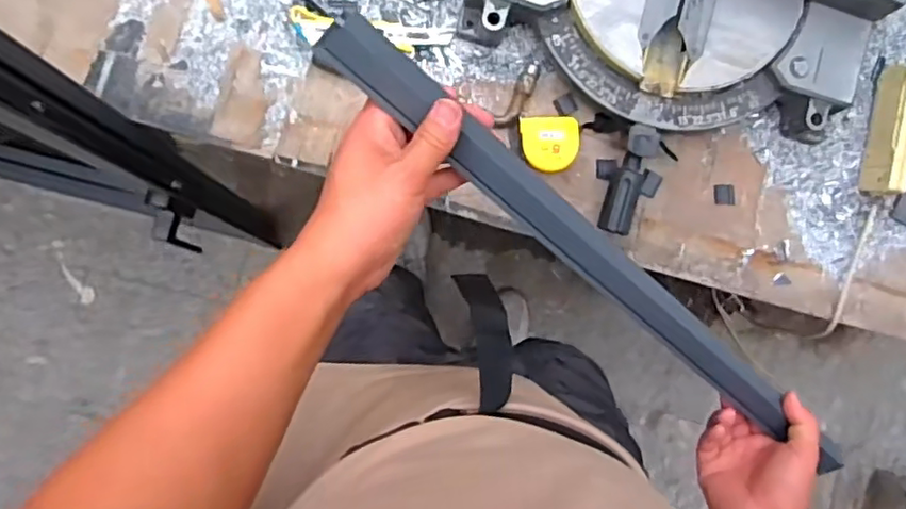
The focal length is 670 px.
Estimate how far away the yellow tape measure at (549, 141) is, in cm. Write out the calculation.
Edges: (520, 144), (580, 144)
Real size ~ 7.3 cm
Size in the image = 580 - 520 = 60 px
Distance = focal length * real size / size in the image = 670 * 7.3 / 60 = 81.5 cm
